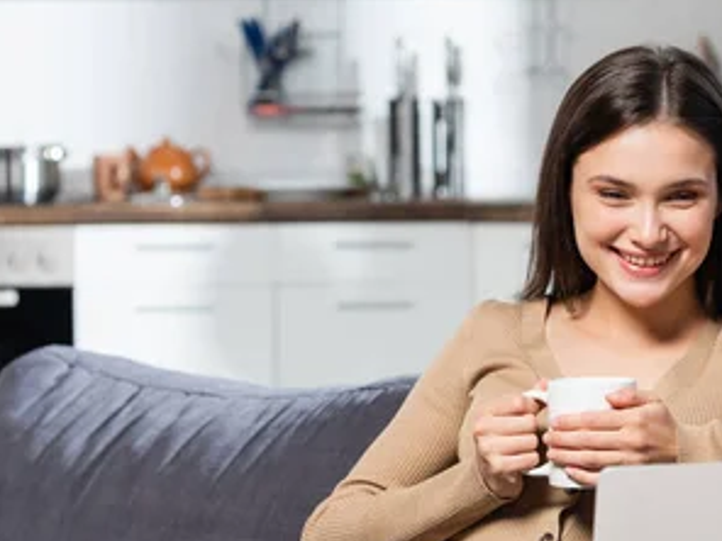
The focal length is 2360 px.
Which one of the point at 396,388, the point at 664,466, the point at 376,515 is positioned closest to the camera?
the point at 664,466

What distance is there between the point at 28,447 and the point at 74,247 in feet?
7.54

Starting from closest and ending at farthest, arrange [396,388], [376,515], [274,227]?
1. [376,515]
2. [396,388]
3. [274,227]

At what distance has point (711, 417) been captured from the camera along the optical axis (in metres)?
2.22

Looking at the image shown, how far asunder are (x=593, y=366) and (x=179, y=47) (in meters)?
3.90

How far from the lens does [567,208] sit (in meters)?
2.34

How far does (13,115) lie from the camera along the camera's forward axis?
6.13 m

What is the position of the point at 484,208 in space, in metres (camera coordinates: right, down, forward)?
(0.28, -0.14, 5.36)

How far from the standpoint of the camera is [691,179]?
223cm

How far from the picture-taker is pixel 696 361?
227cm

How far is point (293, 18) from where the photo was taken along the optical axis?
6.08 m

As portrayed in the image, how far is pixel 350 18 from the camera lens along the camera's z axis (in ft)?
20.0

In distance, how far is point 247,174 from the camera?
607cm

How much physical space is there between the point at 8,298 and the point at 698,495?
12.9ft

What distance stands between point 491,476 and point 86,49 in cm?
417

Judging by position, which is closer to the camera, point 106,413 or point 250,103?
point 106,413

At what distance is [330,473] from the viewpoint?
9.07 ft

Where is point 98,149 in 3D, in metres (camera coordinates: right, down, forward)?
(-0.67, -0.31, 6.11)

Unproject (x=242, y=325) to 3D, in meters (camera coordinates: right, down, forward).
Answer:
(-0.27, 0.13, 5.44)

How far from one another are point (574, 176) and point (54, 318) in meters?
3.32

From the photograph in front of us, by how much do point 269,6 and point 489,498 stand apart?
406 centimetres

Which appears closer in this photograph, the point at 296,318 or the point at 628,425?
the point at 628,425

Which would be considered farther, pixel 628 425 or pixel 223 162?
pixel 223 162
